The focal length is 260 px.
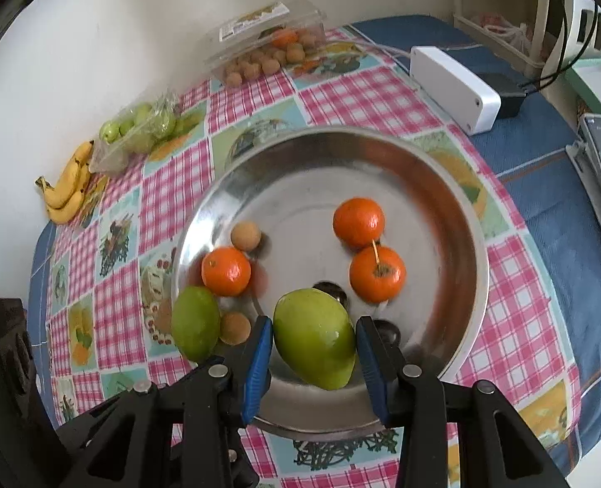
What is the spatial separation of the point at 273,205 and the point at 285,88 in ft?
0.570

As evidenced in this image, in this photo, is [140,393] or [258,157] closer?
[140,393]

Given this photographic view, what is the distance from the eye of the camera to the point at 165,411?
61mm

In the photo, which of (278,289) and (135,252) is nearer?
(278,289)

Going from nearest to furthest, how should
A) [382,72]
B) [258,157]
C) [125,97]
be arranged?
[258,157], [382,72], [125,97]

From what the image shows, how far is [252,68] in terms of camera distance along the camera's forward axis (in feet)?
1.012

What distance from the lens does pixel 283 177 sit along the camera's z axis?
0.226 metres

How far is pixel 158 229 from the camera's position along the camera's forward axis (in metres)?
0.270

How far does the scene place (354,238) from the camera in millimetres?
167

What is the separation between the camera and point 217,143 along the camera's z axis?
0.932 ft

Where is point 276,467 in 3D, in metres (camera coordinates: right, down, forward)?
(-0.021, 0.175, 0.142)

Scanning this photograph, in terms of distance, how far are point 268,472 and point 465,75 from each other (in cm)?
39.1

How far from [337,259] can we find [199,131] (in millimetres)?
259

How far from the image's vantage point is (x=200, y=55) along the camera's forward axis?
33.9 centimetres

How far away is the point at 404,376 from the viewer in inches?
2.78

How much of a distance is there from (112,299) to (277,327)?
280 mm

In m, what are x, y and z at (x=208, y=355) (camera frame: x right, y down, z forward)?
(-0.063, 0.075, 0.155)

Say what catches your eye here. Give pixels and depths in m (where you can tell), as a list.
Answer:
- little stem (376, 255): 0.150 m
- dark fruit (330, 290)
- big green mango (315, 338): 0.106 m
